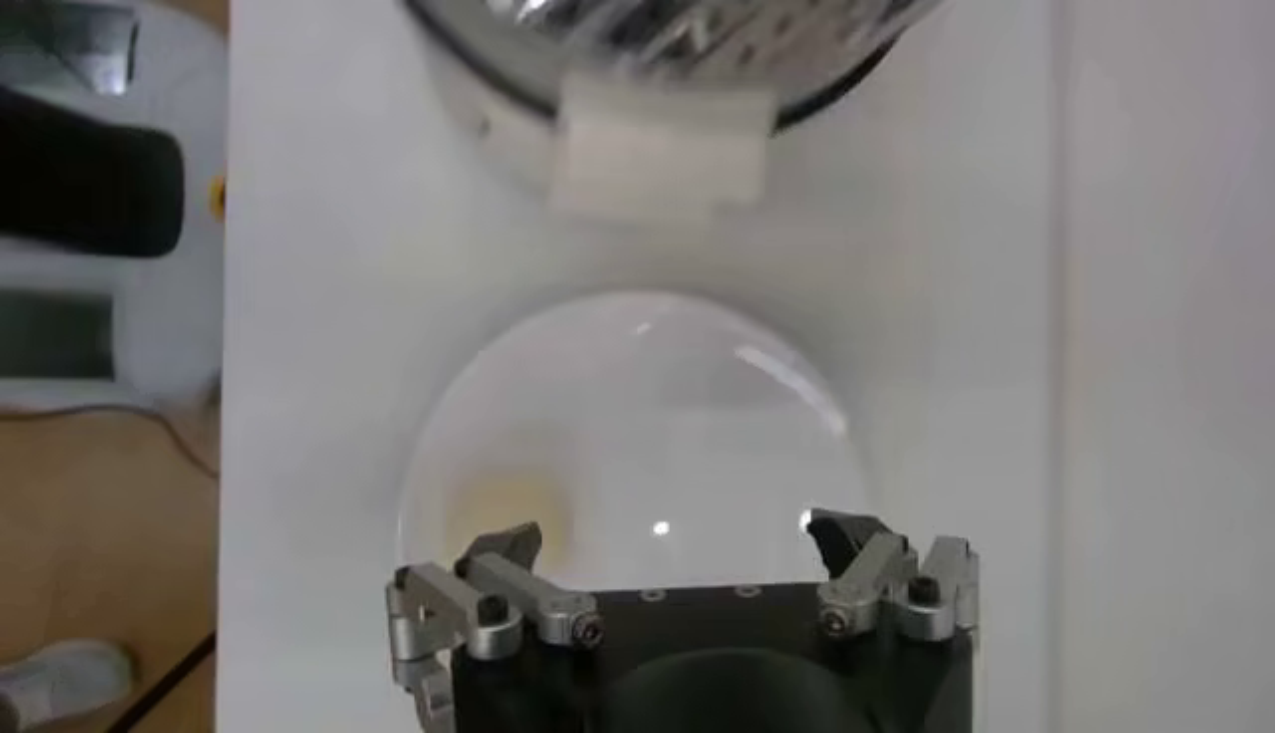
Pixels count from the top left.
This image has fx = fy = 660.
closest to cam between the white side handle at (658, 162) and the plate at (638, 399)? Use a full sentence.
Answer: Comparing the white side handle at (658, 162) and the plate at (638, 399), the smaller distance from the camera belongs to the white side handle.
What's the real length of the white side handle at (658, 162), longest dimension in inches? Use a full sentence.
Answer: The longest side of the white side handle at (658, 162) is approximately 3.6 in.
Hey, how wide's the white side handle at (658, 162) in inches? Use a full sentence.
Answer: In reality, the white side handle at (658, 162) is 2.2 in wide.
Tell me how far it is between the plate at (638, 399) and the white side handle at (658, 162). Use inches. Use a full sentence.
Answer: The real-world distance between the plate at (638, 399) and the white side handle at (658, 162) is approximately 8.4 in.
